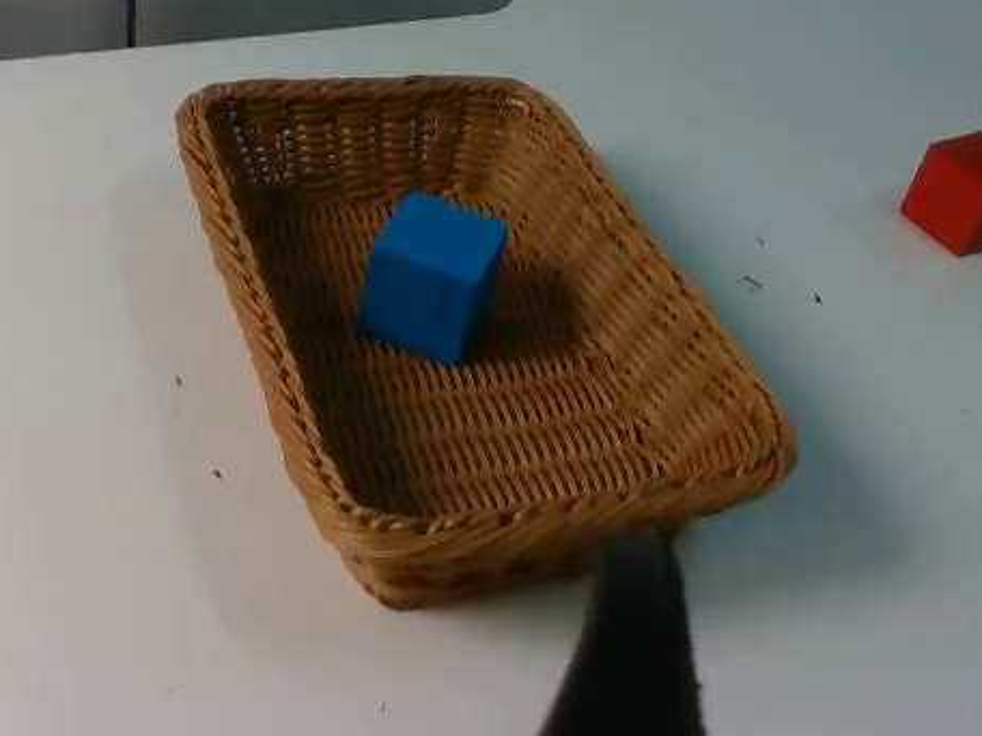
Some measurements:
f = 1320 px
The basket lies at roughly 58.1 centimetres from the camera.
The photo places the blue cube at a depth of 56.1 centimetres.
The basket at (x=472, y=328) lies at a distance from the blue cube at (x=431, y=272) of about 3.6 centimetres.
